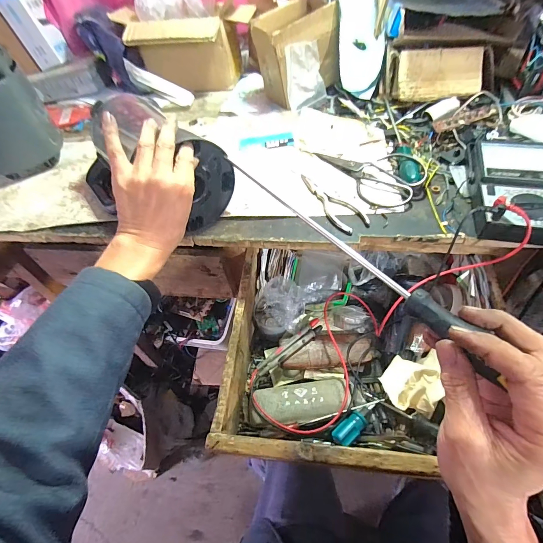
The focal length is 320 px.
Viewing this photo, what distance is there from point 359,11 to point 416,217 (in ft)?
1.98

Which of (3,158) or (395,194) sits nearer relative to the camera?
(395,194)

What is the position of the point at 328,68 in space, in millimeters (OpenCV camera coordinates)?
(117, -411, 640)

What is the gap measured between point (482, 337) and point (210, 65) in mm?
778

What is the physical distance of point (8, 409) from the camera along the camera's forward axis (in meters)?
0.26

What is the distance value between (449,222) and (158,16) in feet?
2.37

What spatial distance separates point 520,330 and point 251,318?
39.4 cm

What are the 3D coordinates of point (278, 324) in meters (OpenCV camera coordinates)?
(0.012, 0.088, 0.527)

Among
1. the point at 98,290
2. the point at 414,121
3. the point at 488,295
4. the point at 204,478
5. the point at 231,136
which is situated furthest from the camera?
the point at 204,478

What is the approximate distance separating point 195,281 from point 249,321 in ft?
0.47

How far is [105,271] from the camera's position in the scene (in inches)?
13.26

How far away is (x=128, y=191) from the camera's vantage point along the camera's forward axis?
0.35 metres

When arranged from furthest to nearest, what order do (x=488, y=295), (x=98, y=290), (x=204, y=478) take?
(x=204, y=478)
(x=488, y=295)
(x=98, y=290)

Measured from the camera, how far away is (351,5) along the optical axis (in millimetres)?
732

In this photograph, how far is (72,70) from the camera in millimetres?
789

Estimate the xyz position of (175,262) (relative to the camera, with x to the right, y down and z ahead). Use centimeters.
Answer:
(-17.1, -1.6, 56.8)

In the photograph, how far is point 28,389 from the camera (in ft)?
0.88

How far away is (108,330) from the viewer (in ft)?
1.04

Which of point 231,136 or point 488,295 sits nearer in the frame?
point 488,295

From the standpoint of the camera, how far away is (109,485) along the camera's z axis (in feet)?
3.21

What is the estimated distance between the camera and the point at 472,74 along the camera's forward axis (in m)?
0.54

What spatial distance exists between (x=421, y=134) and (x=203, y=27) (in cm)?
49.2

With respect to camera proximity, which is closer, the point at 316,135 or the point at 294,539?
the point at 294,539
